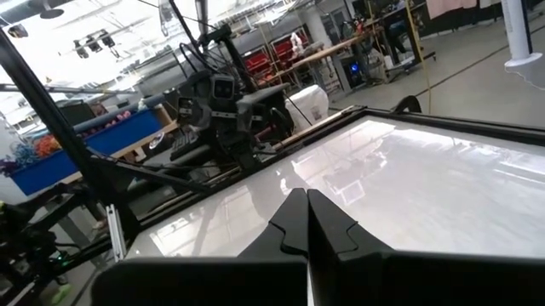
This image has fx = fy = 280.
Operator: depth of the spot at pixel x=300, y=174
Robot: 0.62 meters
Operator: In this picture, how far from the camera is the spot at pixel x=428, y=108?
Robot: 2.85 meters
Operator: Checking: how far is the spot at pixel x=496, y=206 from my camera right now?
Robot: 0.31 meters
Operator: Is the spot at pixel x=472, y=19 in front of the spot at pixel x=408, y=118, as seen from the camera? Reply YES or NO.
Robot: NO
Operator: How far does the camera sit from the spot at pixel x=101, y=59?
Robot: 4.19 meters
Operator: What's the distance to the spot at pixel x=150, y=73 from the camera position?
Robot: 4.48 meters
